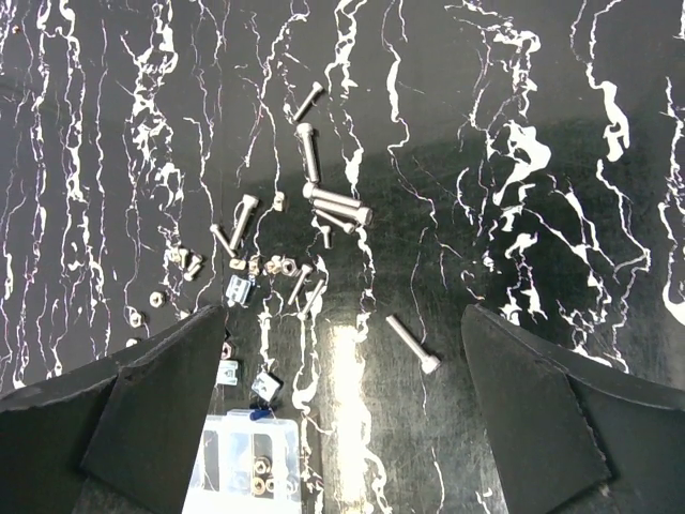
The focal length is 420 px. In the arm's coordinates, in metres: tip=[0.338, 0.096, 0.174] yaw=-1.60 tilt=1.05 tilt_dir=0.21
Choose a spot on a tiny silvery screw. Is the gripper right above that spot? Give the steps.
Tiny silvery screw: at (429, 361)
Going straight down, the gripper lands at: (430, 316)
Gap right in the picture ≈ 0.000 m
Gap up in the picture ≈ -0.030 m
Picture right, in the arm's axes = (cos(yaw), sin(yaw)) = (cos(-1.60), sin(-1.60)) = (-0.029, -1.000)
Picture up, in the arm's axes = (-sin(yaw), cos(yaw)) = (1.000, -0.029)
Move = gap right * picture right + gap up * picture up = 0.000 * (-0.029, -1.000) + (-0.030) * (1.000, -0.029) = (-0.030, 0.001) m
New position = tip + move = (0.338, 0.096) + (-0.030, 0.001) = (0.308, 0.097) m
Distance to move = sqrt((-0.030)^2 + 0.001^2) = 0.030 m
Lined up (within 0.02 m)? 0.030 >= 0.02, so no
